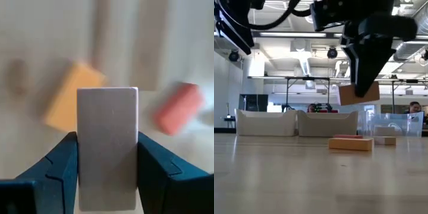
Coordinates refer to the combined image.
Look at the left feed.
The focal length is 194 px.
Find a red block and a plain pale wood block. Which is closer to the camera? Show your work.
Red block: pixel (179, 107), depth ≈ 21.7 cm
Plain pale wood block: pixel (107, 140), depth ≈ 9.0 cm
Comparison: 9.0 < 21.7
Closer: plain pale wood block
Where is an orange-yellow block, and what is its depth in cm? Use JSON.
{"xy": [69, 97], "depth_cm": 16.9}
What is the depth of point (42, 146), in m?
0.186
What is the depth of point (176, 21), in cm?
20.8
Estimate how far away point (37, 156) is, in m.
0.187
